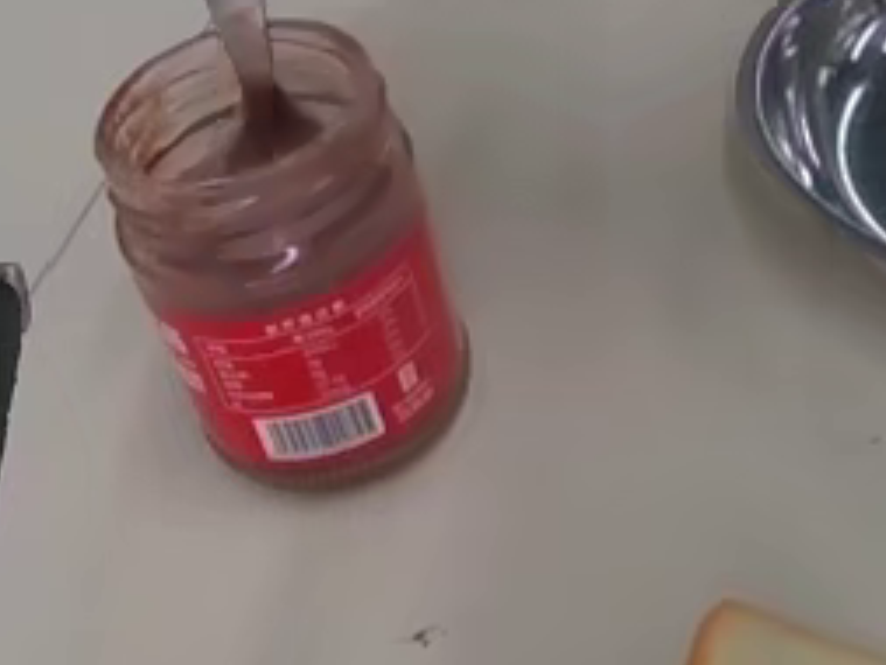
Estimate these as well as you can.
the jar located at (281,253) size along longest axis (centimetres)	8.4
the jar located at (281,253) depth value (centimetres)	23.4
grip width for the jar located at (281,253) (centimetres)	5.2
